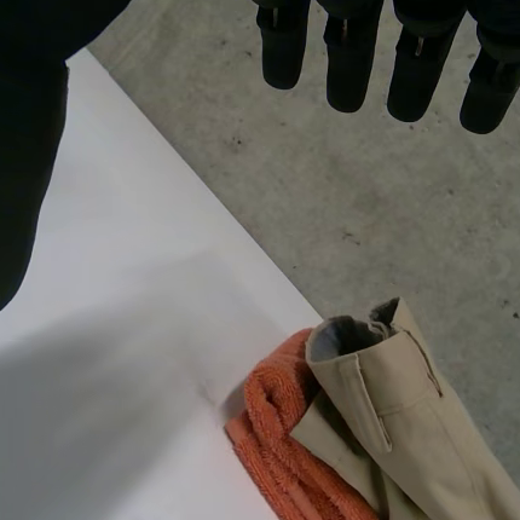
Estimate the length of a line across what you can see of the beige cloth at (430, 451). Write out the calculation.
Physical size ≈ 7.9 cm
Edges: (361, 494), (473, 425)
Apparent size = √((473 - 361)² + (494 - 425)²) = 132 px
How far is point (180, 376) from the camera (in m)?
0.322
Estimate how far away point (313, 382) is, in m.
0.327
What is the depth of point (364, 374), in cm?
26.2
